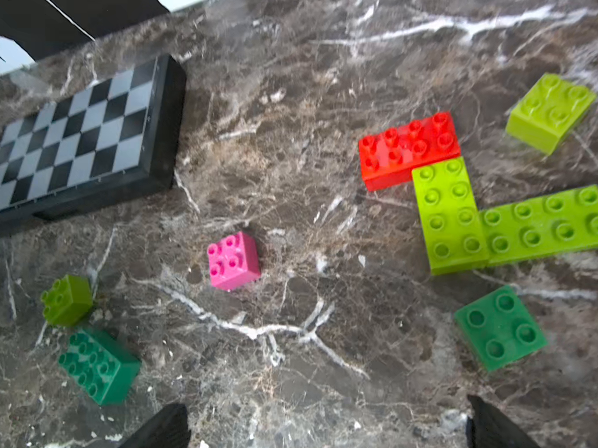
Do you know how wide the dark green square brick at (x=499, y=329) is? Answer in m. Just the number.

0.033

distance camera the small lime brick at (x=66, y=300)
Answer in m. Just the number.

0.269

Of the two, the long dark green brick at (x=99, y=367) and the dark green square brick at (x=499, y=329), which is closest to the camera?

dark green square brick

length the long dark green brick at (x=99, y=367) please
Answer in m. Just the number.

0.066

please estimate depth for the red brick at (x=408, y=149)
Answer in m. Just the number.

0.204

